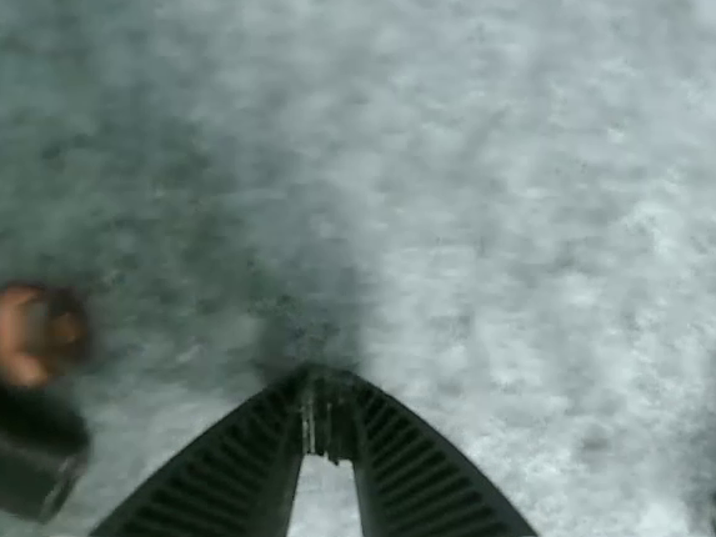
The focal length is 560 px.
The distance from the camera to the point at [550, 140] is 6.6in.
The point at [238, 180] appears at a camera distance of 6.7in.
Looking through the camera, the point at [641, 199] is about 6.7in away.
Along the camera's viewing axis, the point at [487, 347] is 6.9in out.
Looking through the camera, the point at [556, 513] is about 7.0in away.
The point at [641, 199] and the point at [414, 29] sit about 3.3in from each other.
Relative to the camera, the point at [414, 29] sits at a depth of 6.5in.
